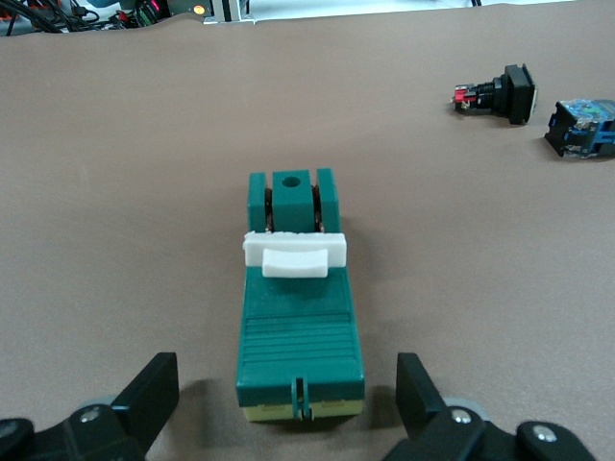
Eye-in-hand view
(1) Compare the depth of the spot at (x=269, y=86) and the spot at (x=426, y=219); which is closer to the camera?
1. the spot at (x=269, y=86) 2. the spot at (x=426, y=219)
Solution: 2. the spot at (x=426, y=219)
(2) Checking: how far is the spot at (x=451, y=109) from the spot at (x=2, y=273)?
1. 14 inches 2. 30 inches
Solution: 1. 14 inches
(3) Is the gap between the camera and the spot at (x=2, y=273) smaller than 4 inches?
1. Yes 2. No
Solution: 2. No
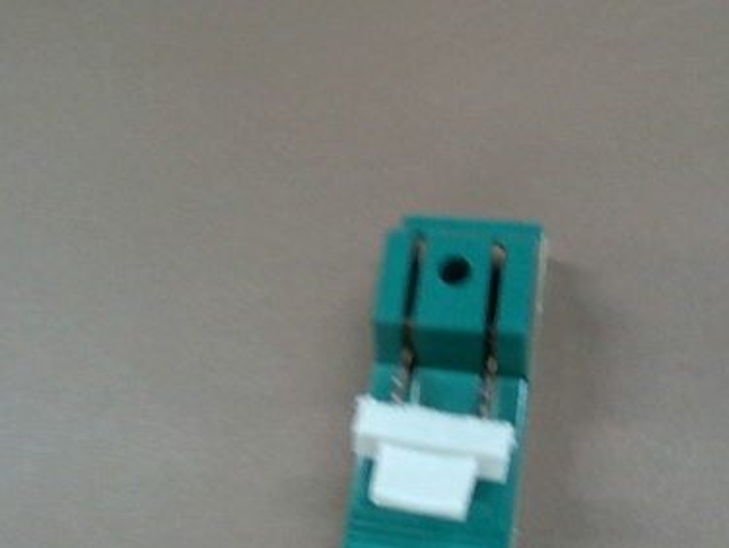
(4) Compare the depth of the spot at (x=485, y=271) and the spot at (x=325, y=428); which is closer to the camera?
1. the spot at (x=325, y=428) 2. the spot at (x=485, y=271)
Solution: 2. the spot at (x=485, y=271)
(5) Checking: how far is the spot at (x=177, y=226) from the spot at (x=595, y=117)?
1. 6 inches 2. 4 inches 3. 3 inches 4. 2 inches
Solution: 1. 6 inches
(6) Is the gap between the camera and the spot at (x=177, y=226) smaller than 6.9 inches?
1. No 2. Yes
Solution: 1. No
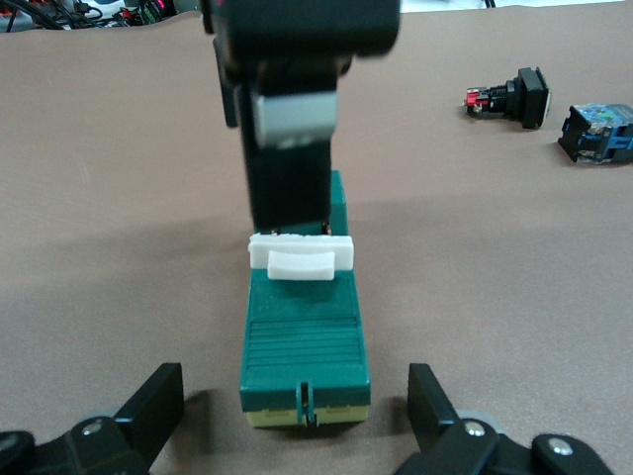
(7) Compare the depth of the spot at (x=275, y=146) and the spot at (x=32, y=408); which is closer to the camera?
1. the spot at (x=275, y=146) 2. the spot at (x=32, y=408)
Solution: 1. the spot at (x=275, y=146)
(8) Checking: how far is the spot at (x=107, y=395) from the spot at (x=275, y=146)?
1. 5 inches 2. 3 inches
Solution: 1. 5 inches
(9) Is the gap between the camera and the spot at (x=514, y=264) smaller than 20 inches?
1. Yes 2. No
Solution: 1. Yes
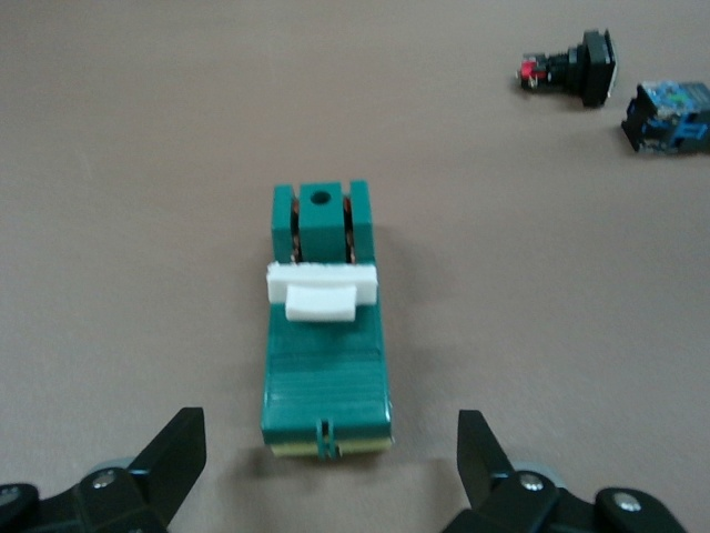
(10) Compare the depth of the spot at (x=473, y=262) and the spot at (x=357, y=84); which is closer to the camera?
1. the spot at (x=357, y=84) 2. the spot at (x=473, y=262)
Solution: 2. the spot at (x=473, y=262)
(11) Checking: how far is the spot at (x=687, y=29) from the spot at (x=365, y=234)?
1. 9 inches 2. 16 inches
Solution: 2. 16 inches
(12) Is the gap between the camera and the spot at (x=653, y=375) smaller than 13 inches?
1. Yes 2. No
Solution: 1. Yes
